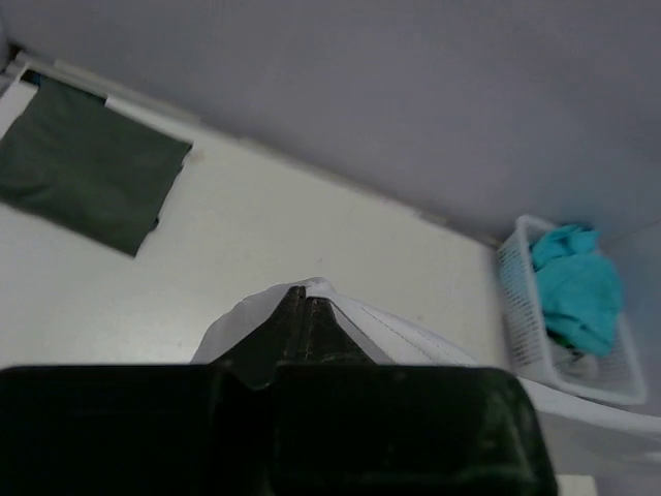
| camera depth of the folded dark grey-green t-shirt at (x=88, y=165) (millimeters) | 541 |
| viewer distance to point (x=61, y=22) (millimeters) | 578 |
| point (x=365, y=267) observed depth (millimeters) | 714 |
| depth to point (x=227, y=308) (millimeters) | 572 |
